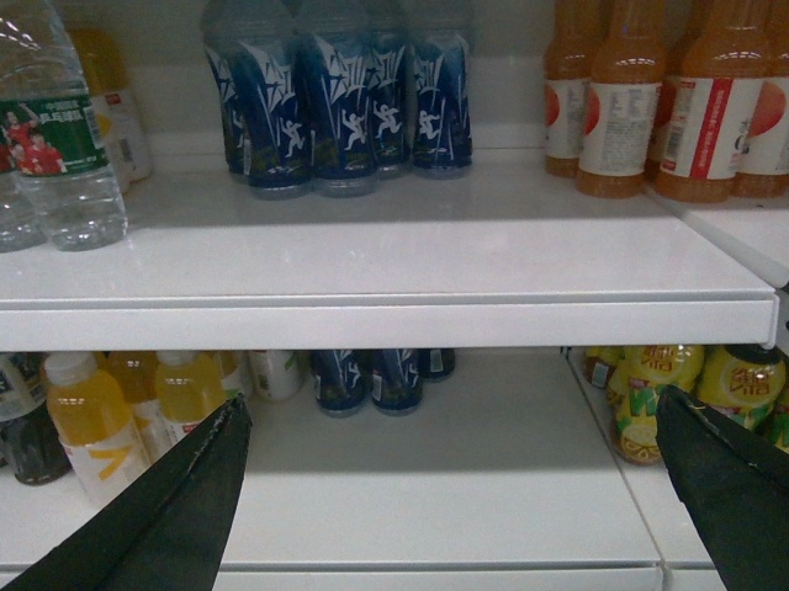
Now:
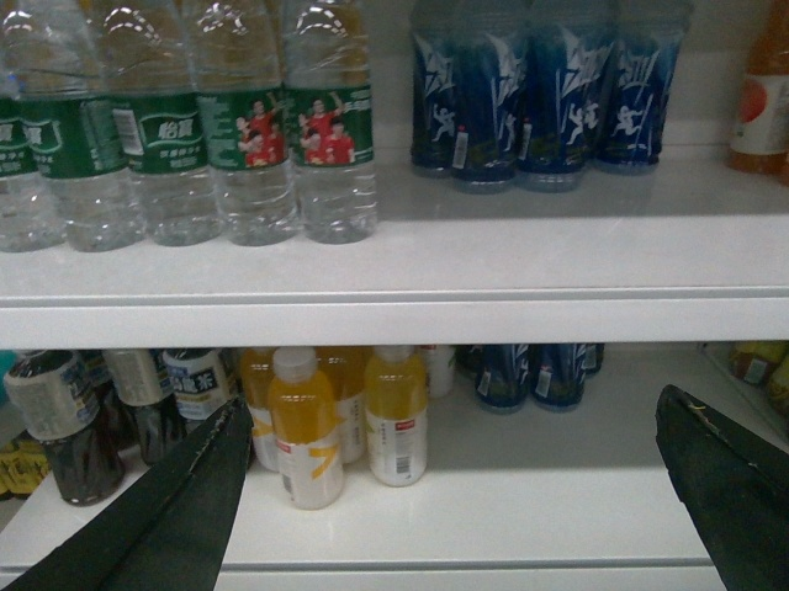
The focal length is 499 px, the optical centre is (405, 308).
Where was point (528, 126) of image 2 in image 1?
[313, 132]
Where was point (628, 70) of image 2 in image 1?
[421, 75]
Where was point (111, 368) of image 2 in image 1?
out of view
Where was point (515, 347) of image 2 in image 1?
[334, 352]
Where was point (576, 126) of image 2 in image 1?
[352, 131]
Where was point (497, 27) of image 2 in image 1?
[253, 35]
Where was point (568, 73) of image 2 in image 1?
[332, 79]
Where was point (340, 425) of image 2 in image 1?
[144, 427]
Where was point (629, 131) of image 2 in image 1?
[430, 135]
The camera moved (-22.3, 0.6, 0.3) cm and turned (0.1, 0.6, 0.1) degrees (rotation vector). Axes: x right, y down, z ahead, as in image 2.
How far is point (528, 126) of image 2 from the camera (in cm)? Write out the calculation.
Same point in image 1: (313, 132)
Lens distortion: small
Without the rotation = (313, 132) rotated by (-0.1, -0.6, -0.1) degrees = (307, 133)
Parallax in x = 307 − 528 = -221 px
Pixels from centre = 307 − 405 = -98 px
Depth = (focal length × move right − pixels from centre × move ahead) / parallax = (499 × (-22.3) − (-98) × 0.3) / (-221) = (-11127.7 − (-29.4)) / (-221) = -11098.3 / (-221) = 50.2 cm
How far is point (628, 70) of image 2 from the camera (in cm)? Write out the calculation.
Same point in image 1: (421, 75)
Lens distortion: small
Without the rotation = (421, 75) rotated by (-0.1, -0.6, -0.1) degrees = (415, 76)
Parallax in x = 415 − 628 = -213 px
Pixels from centre = 415 − 405 = 10 px
Depth = (focal length × move right − pixels from centre × move ahead) / parallax = (499 × (-22.3) − 10 × 0.3) / (-213) = (-11127.7 − 3) / (-213) = -11130.7 / (-213) = 52.3 cm
